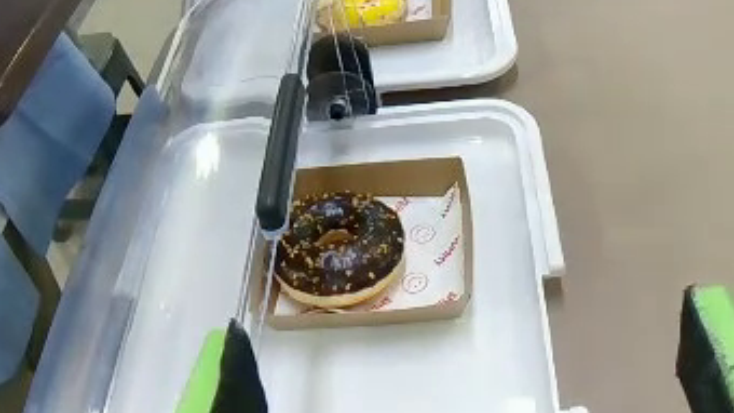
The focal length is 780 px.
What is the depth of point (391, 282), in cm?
49.5
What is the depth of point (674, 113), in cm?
62.1
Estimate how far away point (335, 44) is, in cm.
62.3
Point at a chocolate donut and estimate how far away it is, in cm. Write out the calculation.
Location: (342, 241)
Edge pixels: (279, 250), (402, 250)
Span in pixels = 402 - 279 = 123 px
True span ≈ 8.2 cm
Depth = focal length · true span / span in pixels = 780 · 8.2 / 123 = 52.0 cm
